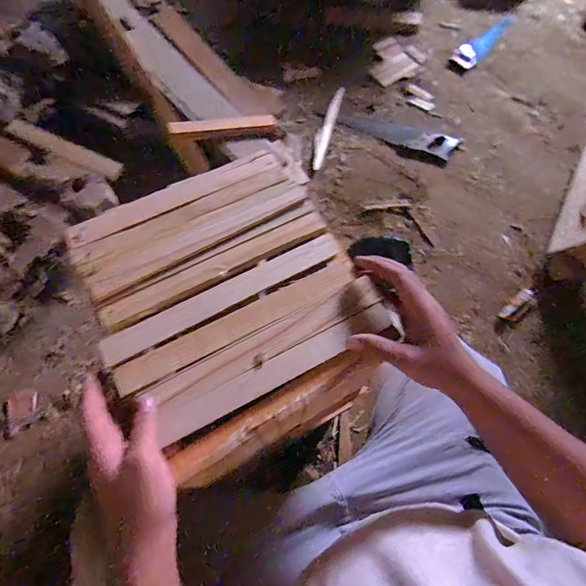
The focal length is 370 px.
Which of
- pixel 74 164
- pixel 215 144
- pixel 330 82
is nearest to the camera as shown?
pixel 74 164

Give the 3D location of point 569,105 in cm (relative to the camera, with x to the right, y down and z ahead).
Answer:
(108.3, -73.5, 143.0)

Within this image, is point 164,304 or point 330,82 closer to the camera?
point 164,304

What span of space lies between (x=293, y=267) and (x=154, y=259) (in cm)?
17.6

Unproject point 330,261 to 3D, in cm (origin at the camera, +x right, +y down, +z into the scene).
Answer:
(4.8, -4.0, 46.5)

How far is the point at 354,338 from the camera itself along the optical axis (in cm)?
39.2

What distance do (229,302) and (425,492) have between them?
38.0 centimetres

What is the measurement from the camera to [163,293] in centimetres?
43.9

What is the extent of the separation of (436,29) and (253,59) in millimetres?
746

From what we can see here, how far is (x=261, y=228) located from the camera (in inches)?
18.78

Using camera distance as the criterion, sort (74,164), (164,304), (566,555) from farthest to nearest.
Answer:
(74,164), (164,304), (566,555)

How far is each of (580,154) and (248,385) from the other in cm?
128.3

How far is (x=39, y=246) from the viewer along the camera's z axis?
717 millimetres

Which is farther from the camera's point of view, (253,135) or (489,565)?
(253,135)

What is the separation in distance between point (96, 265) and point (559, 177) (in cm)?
129.9

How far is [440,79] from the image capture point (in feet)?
4.666

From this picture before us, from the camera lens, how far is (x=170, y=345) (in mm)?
395

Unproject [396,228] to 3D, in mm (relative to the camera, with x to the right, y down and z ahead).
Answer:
(311, -194, 1103)

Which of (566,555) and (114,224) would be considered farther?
(114,224)

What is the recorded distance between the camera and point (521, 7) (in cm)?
147.4

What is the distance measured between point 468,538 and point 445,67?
159.6 centimetres

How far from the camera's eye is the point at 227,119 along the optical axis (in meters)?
1.138

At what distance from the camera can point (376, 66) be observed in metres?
1.350
